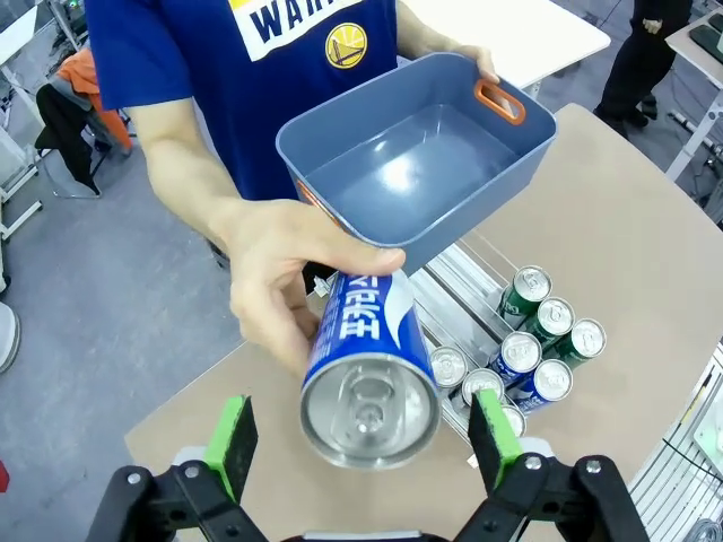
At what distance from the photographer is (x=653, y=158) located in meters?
1.868

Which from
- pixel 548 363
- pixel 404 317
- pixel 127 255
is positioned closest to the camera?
pixel 404 317

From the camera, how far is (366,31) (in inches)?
18.31

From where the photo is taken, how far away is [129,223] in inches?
73.59

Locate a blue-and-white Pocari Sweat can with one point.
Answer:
(367, 361)

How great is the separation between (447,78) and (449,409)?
0.463 metres

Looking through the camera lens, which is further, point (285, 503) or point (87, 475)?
point (87, 475)

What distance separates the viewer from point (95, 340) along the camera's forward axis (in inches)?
62.82

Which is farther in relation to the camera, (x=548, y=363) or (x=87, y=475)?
(x=87, y=475)

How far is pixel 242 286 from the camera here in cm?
22.6

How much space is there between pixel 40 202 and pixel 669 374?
3.000 meters

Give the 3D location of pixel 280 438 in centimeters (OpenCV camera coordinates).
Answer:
(-12.5, 25.0, 57.2)

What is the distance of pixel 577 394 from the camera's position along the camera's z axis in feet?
1.843

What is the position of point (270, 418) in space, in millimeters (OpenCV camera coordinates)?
(-142, 222, 586)

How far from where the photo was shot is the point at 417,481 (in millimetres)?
533

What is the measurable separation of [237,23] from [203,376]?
52.4cm

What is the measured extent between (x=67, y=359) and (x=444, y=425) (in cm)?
184.4

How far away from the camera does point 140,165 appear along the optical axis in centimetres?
203.9
